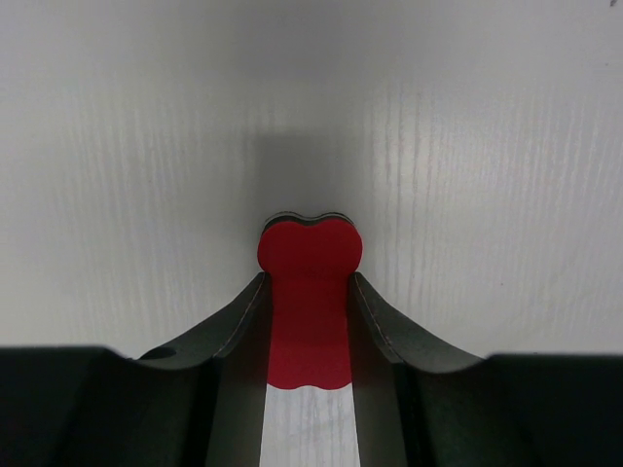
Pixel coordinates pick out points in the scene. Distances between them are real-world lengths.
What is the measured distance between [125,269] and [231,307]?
3.26 inches

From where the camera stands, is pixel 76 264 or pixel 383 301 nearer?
pixel 383 301

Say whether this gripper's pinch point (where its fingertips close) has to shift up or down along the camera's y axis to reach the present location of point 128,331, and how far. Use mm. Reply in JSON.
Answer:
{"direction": "down", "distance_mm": 25}

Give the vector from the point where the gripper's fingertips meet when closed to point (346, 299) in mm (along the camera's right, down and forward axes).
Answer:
(14, 5, -4)

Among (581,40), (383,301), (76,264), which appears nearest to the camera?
(383,301)

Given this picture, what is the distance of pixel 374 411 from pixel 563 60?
0.455ft

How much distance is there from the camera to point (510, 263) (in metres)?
0.16

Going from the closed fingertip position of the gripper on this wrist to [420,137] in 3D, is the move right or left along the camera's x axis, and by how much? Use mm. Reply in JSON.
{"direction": "right", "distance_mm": 42}

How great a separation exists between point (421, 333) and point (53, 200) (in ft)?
0.50

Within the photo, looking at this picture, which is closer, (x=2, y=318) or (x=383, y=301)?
(x=383, y=301)

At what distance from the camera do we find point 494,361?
3.6 cm

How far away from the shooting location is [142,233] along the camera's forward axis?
158 millimetres

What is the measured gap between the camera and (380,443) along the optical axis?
0.07 metres

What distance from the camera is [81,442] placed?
1.27 inches

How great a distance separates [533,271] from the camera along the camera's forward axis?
159 mm

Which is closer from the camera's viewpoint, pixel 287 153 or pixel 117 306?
pixel 287 153

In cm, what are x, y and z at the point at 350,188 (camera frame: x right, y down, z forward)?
(1.5, -2.0, 15.0)

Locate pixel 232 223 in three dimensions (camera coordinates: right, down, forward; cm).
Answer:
(-3.3, -0.6, 15.6)

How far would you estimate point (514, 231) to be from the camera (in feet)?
0.51

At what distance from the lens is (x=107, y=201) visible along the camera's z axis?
0.506 feet

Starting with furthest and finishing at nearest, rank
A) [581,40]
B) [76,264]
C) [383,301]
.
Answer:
[76,264] > [581,40] > [383,301]

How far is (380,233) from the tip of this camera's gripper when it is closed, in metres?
0.04

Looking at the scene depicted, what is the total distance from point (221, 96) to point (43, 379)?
0.417 feet

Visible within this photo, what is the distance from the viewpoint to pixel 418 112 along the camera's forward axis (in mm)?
142

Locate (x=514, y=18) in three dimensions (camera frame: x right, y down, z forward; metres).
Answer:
(0.071, -0.077, 0.132)

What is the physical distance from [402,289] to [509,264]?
4.6cm

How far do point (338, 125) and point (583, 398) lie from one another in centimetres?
12.6
